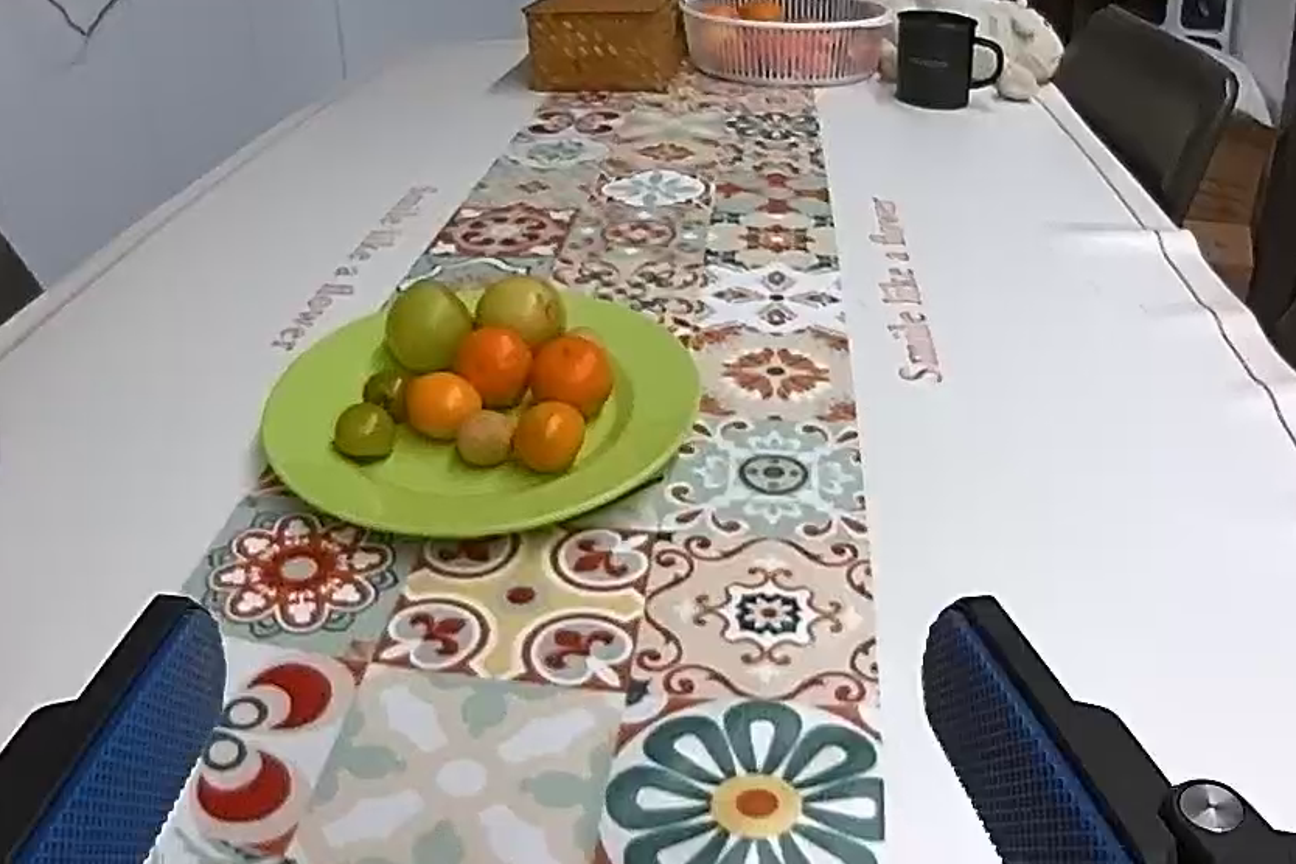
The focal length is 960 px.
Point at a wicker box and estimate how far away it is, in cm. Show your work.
Pixel: (599, 28)
Edge pixels: (529, 34), (679, 34)
Size in pixels = 679 - 529 = 150 px
Real size ≈ 16.4 cm
Depth = focal length · real size / size in pixels = 960 · 16.4 / 150 = 105.0 cm
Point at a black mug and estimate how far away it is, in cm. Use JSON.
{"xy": [934, 42], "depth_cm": 91.1}
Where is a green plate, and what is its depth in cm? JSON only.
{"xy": [417, 491], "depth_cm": 41.8}
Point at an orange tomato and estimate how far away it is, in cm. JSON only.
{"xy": [494, 358], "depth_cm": 46.5}
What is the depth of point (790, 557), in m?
0.381
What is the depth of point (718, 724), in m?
0.309
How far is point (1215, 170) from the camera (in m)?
1.740
